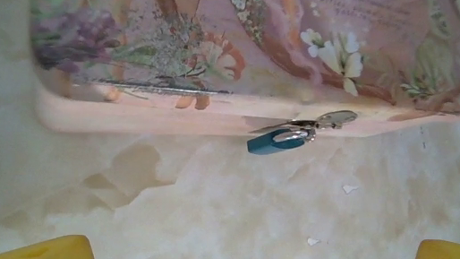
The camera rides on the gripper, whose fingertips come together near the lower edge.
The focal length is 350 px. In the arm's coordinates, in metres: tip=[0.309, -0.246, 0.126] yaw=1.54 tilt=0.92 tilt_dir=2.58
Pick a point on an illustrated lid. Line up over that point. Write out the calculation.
Illustrated lid: at (305, 5)
Going straight down, the gripper lands at: (138, 246)
Offset right in the image ≈ 0.037 m
Offset up in the image ≈ 0.102 m
Image right, in the arm's axes = (cos(yaw), sin(yaw)) = (cos(1.54), sin(1.54)) = (0.031, 1.000)
Image up, in the arm's axes = (-sin(yaw), cos(yaw)) = (-1.000, 0.031)
Move = offset right * image right + offset up * image up = 0.037 * (0.031, 1.000) + 0.102 * (-1.000, 0.031) = (-0.101, 0.040) m
Target = tip + move = (0.309, -0.246) + (-0.101, 0.040) = (0.208, -0.206) m
Length of the move = sqrt((-0.101)^2 + 0.040^2) = 0.109 m
Already lined up (within 0.02 m)? 0.109 >= 0.02, so no
